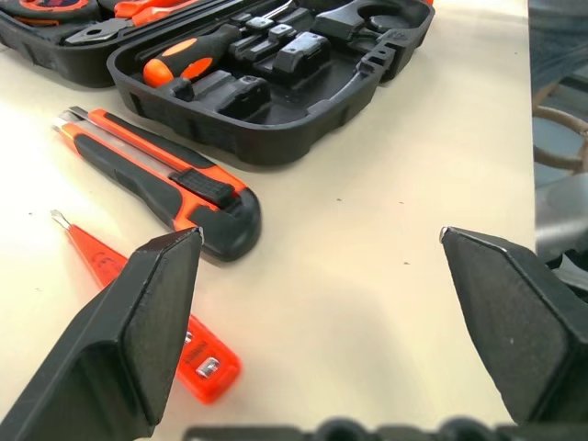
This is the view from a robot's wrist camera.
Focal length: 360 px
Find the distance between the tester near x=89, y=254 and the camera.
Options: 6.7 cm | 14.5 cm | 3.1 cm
14.5 cm
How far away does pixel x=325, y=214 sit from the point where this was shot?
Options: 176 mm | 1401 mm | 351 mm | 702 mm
176 mm
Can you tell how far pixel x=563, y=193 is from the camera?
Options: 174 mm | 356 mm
356 mm
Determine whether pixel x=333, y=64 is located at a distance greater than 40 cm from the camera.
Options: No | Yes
No
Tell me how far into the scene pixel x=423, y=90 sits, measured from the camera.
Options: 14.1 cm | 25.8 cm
25.8 cm
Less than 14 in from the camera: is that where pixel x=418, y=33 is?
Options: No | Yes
Yes
